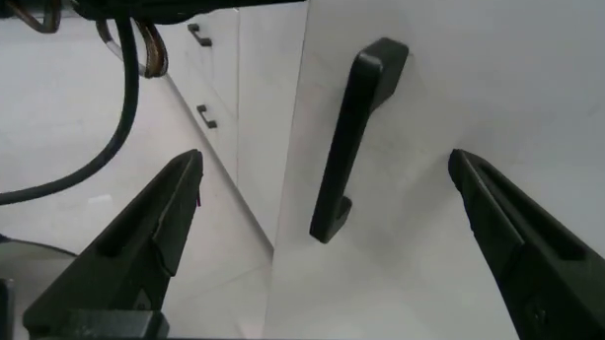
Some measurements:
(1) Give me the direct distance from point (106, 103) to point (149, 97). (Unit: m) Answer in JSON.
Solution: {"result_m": 0.15}
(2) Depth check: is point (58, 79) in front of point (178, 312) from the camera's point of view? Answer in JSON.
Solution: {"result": false}
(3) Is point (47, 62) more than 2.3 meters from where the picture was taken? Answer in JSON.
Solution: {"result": false}
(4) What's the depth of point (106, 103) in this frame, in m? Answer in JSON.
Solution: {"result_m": 1.18}
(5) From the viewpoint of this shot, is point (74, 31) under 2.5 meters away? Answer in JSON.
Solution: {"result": true}
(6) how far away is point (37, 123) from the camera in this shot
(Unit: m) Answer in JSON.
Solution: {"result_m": 1.05}
